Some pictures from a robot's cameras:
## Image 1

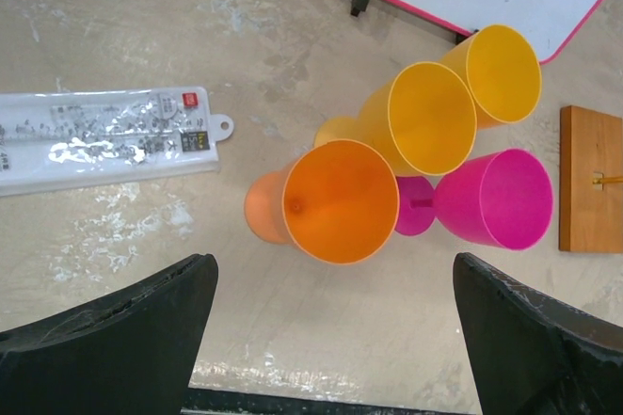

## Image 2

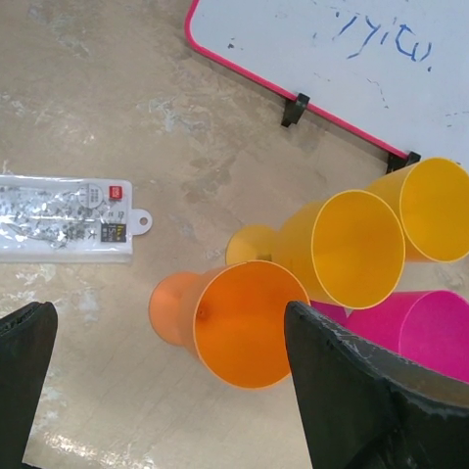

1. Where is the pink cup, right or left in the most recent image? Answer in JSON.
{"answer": "right"}
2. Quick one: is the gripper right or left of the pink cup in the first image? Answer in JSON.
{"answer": "left"}
